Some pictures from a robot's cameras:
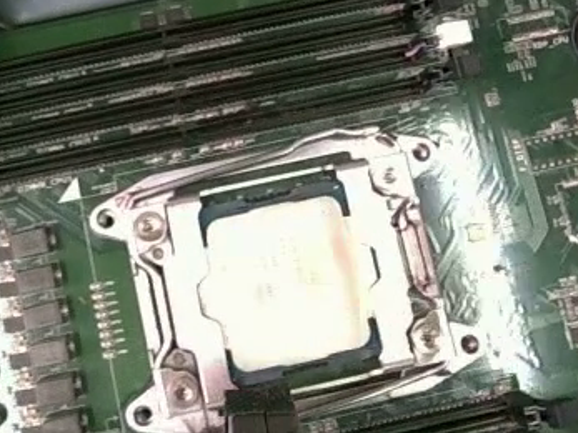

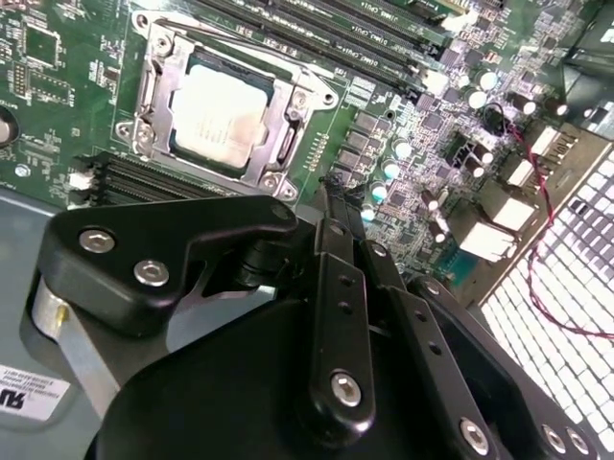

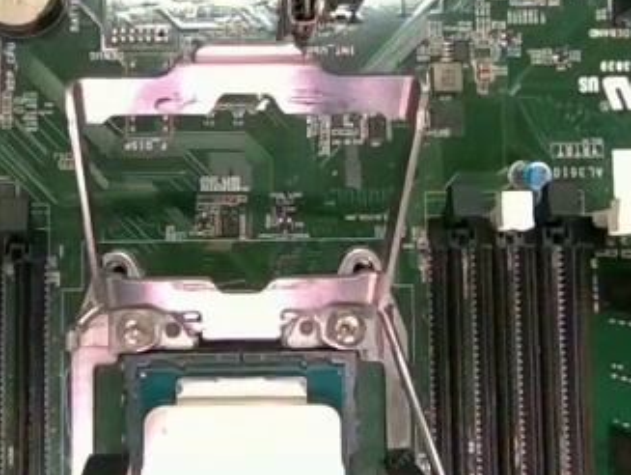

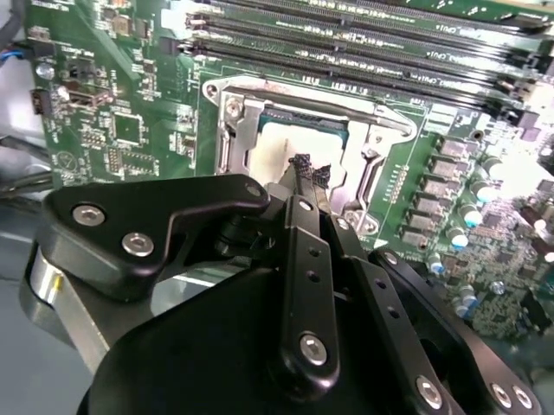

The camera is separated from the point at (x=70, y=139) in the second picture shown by 206 mm.
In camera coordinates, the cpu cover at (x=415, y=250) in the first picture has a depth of 192 mm.
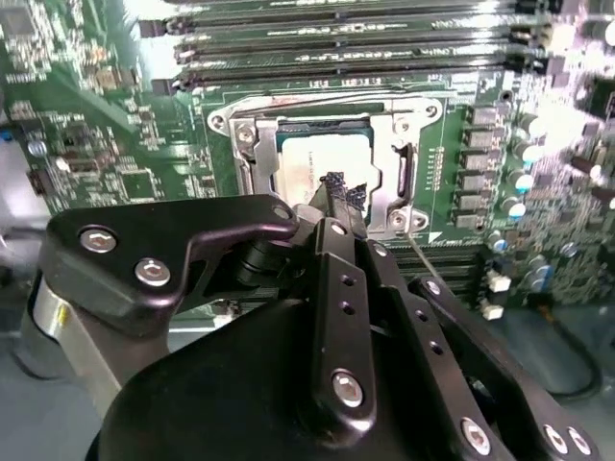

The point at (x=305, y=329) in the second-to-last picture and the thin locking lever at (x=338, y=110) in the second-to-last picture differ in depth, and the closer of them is the point at (x=305, y=329) in the second-to-last picture.
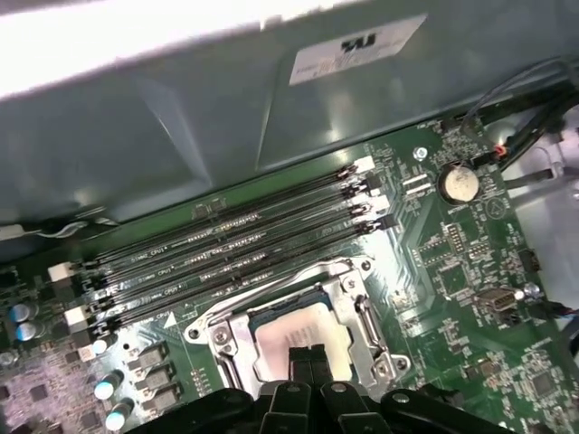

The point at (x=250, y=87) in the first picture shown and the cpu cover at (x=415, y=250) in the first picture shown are 66 mm apart.
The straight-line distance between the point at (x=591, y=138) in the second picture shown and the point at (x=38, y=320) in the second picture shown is 213 mm.
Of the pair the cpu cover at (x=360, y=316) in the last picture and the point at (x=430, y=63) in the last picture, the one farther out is the cpu cover at (x=360, y=316) in the last picture.
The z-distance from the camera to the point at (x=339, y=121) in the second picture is 195 mm.
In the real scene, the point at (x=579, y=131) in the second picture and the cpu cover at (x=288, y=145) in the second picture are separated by 138 mm, point to point.
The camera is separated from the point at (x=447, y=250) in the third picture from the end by 190 mm.
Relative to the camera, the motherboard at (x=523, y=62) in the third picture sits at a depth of 186 mm.
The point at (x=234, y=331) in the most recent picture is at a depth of 174 mm.
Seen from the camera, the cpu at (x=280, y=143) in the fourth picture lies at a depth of 165 mm.
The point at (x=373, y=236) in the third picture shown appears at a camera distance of 180 mm.
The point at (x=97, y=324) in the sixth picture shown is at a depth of 161 mm.
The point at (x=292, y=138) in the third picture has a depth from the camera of 178 mm.
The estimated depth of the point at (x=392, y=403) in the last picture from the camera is 101 mm.
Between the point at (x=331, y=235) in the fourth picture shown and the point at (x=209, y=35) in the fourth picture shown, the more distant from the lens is the point at (x=209, y=35) in the fourth picture shown.
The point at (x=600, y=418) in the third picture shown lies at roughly 178 mm from the camera.
